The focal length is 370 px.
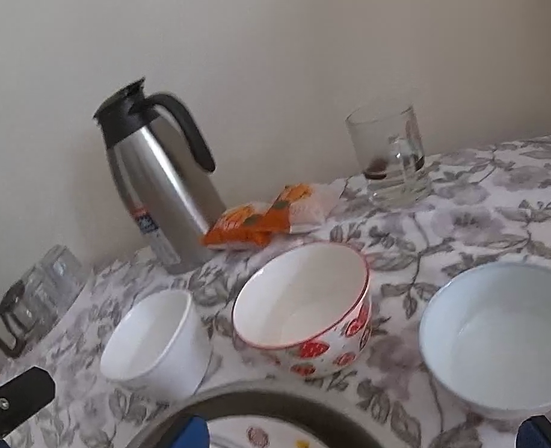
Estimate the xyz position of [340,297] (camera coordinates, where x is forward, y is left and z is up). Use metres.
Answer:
(0.317, -0.057, -0.065)

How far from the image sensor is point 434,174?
0.46 m

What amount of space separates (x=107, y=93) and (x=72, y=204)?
0.26 m

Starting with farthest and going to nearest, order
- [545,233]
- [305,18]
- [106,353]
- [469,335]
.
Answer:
[305,18] → [106,353] → [545,233] → [469,335]

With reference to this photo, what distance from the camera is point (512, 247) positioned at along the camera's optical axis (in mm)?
289

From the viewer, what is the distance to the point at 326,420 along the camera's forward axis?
0.559 ft

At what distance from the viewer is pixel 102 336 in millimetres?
497

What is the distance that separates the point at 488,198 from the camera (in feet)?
1.20

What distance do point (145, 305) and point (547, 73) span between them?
637mm

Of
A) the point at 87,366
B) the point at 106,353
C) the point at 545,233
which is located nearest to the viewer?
the point at 545,233

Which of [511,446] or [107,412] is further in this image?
[107,412]

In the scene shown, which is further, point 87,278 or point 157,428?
point 87,278

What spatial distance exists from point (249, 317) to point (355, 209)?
0.737 ft

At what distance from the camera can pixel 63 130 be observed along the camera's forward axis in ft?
2.09

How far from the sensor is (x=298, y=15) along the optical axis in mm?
485

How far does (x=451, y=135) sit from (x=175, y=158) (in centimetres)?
40.3

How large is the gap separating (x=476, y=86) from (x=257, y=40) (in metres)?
0.33

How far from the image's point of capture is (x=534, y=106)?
1.501 feet

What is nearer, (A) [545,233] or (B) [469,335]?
(B) [469,335]

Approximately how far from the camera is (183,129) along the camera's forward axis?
1.437ft

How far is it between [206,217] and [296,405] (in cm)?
36.4

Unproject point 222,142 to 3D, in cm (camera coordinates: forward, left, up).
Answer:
(60.2, 9.1, 13.6)

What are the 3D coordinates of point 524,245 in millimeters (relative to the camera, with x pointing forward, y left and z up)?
(285, -227, -10)
